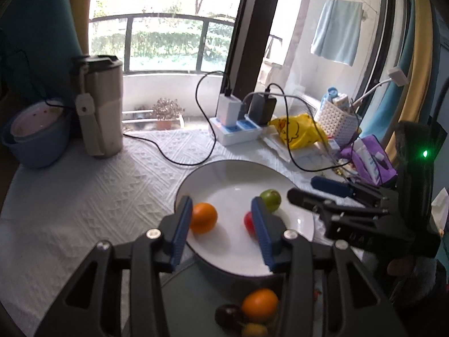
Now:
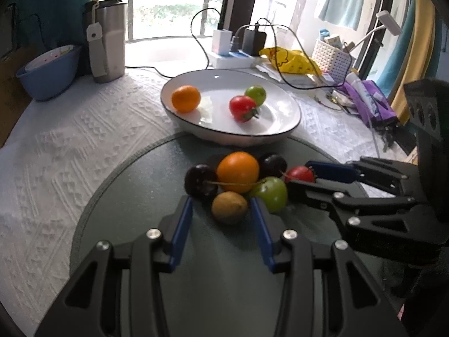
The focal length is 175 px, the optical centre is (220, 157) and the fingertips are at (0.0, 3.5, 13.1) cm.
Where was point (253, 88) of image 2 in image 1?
[268, 196]
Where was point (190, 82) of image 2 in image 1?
[202, 182]
